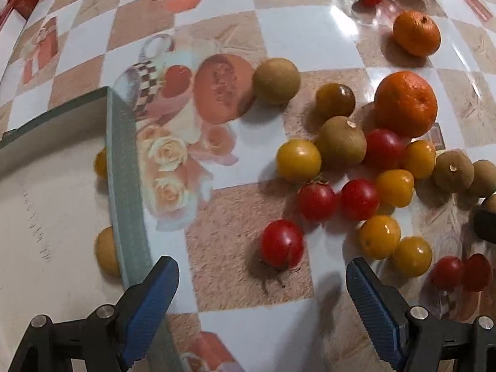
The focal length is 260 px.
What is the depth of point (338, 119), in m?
0.118
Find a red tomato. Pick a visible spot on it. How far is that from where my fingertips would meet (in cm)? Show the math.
Where the fingertips would meet: at (260, 257), depth ≈ 13.1 cm
Red tomato: at (282, 243), depth ≈ 11.3 cm
Forward = object depth - fingertip depth = 11.3 - 13.1 = -1.8 cm
Right of the fingertips ≈ 1.0 cm
Down from the fingertips ≈ -1.1 cm
Straight-line distance = √(forward² + right² + down²) = √((-1.8)² + 1.0² + (-1.1)²) = 2.3 cm
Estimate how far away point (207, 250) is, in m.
0.132
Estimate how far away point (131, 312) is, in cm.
7.0
